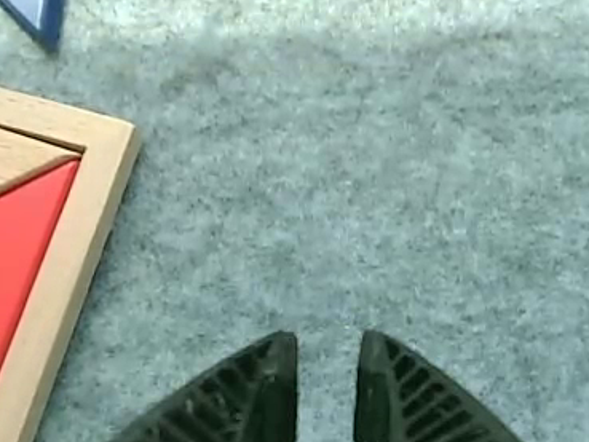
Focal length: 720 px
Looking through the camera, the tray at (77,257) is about 17.6 cm away.
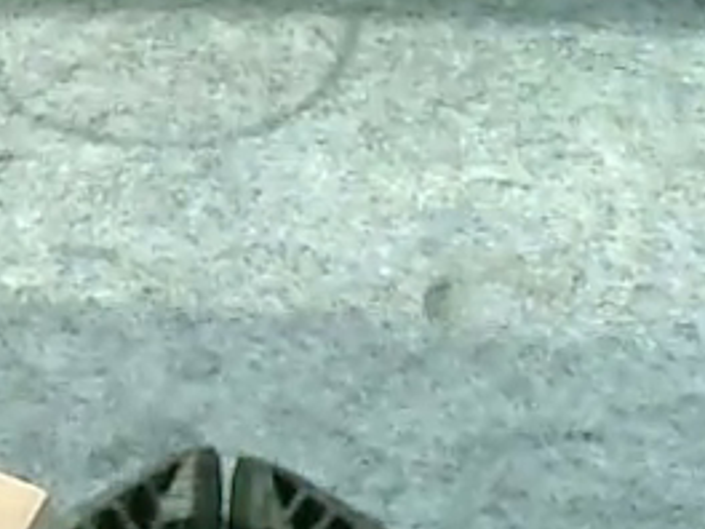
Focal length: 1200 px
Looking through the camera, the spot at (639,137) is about 28.2 cm away.
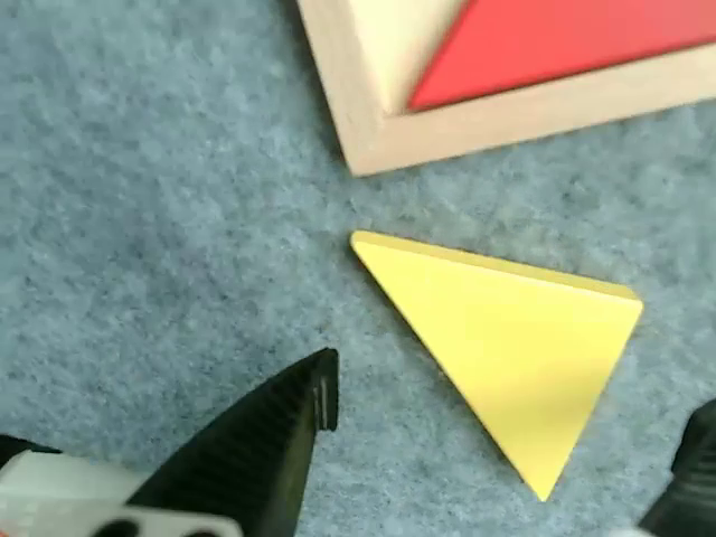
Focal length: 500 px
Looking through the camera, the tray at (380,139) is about 10.2 cm away.
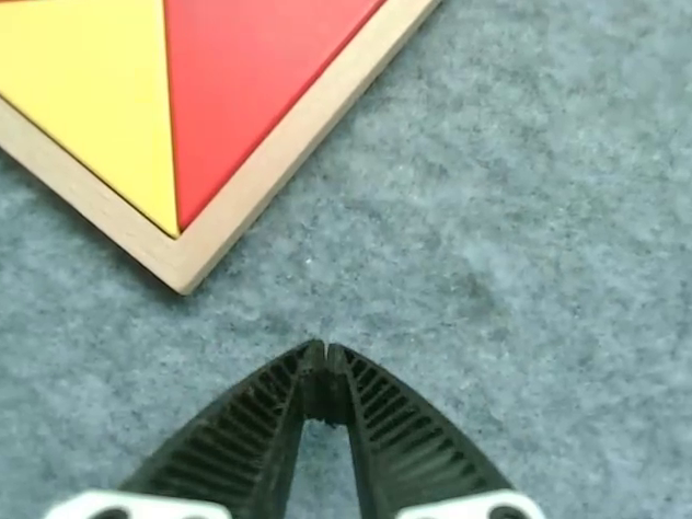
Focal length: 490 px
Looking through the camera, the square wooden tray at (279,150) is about 13.0 cm away.
